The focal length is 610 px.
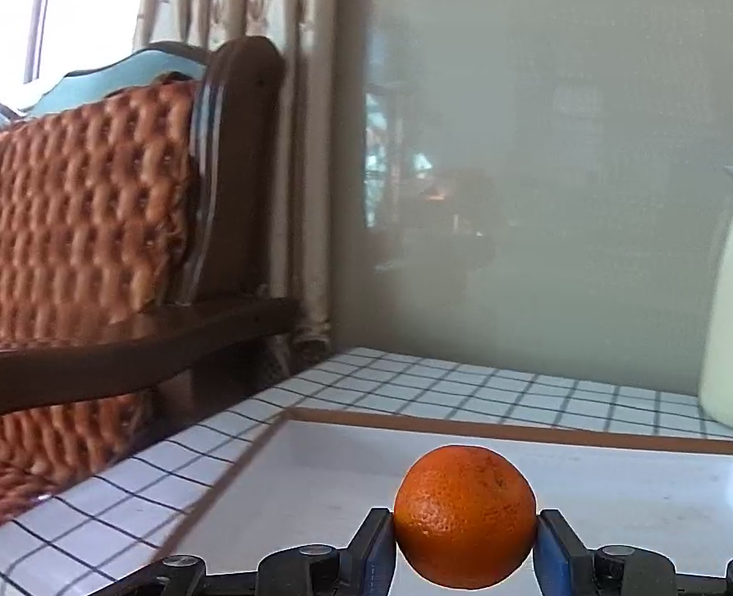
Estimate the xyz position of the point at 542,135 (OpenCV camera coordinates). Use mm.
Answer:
(204, -199, 701)

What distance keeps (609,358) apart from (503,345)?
5.25 inches

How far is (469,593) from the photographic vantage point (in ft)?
0.95

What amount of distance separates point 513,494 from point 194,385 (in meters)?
0.57

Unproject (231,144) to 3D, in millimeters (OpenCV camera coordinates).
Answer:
(-166, -187, 718)

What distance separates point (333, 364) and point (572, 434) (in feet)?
1.22

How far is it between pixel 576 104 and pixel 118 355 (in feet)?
1.85

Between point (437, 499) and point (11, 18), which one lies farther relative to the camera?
point (11, 18)

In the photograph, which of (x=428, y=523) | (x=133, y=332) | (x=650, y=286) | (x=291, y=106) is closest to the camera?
(x=428, y=523)

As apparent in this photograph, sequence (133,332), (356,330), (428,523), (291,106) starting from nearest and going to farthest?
(428,523) → (133,332) → (291,106) → (356,330)

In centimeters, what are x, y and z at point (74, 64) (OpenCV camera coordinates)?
(-68.9, -55.0, 123.8)

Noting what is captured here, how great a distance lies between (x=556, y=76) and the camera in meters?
0.68

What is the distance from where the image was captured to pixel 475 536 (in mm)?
125

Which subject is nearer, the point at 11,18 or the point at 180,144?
the point at 180,144

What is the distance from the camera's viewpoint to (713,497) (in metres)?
0.37

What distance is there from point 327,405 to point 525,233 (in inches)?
12.72

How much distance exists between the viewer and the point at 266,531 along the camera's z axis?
0.35m

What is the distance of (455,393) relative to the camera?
0.62m

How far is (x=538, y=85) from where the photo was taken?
69.5cm

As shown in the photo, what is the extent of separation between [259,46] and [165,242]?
0.890ft

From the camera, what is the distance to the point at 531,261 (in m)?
0.72

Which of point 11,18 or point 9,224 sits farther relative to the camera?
point 11,18

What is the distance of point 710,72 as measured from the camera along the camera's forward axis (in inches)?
23.54
